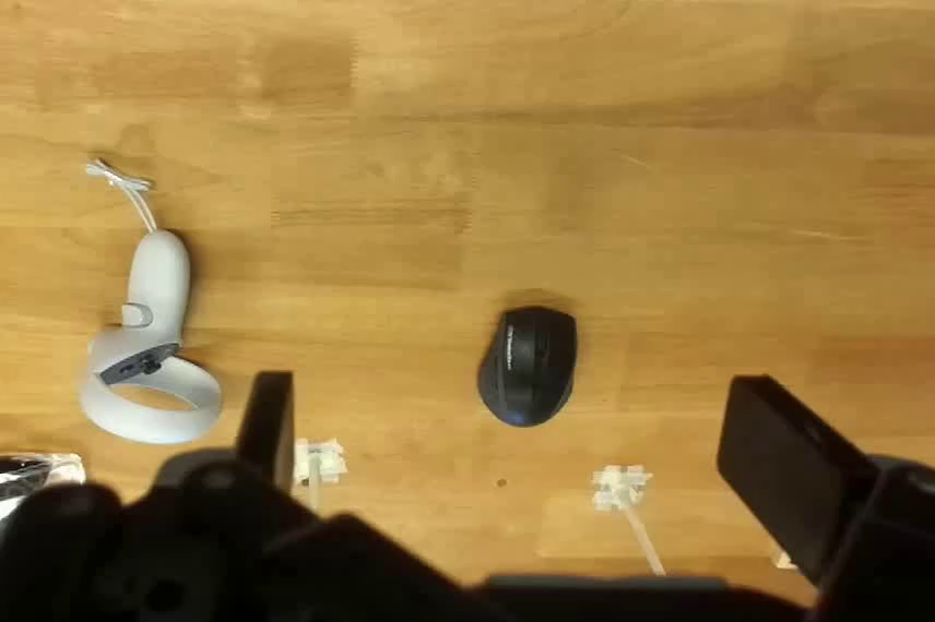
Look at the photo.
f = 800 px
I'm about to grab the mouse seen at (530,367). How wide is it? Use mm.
The mouse seen at (530,367) measures 67 mm across.
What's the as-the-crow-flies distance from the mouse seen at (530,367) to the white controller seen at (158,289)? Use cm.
The segment joining the mouse seen at (530,367) and the white controller seen at (158,289) has a length of 26.3 cm.
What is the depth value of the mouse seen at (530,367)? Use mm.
The camera sees the mouse seen at (530,367) at a depth of 569 mm.
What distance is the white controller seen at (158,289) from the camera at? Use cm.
Relative to the camera, the white controller seen at (158,289) sits at a depth of 53.6 cm.
